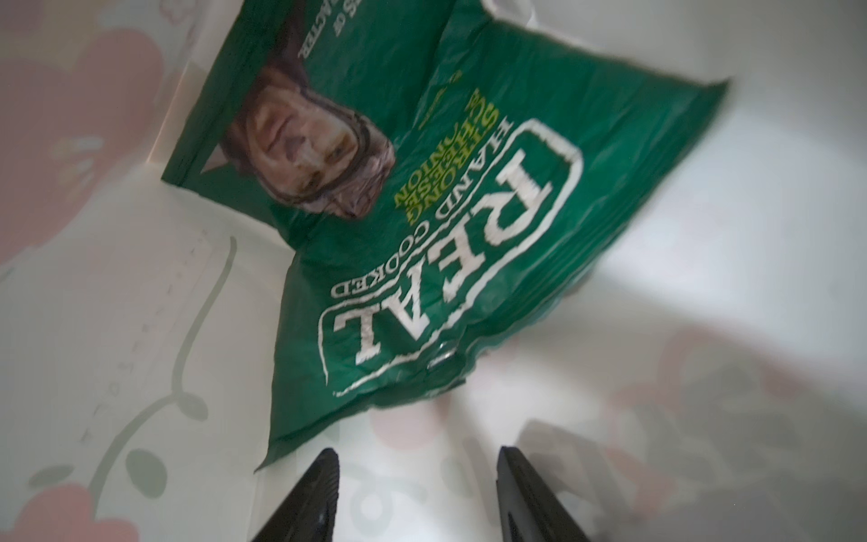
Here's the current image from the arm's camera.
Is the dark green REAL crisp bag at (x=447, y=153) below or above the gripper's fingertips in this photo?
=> above
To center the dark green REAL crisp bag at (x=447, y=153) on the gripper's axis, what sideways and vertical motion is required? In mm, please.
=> 16 millimetres right; 77 millimetres up
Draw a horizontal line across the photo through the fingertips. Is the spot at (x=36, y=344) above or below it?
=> above
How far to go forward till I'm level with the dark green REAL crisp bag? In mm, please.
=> around 100 millimetres
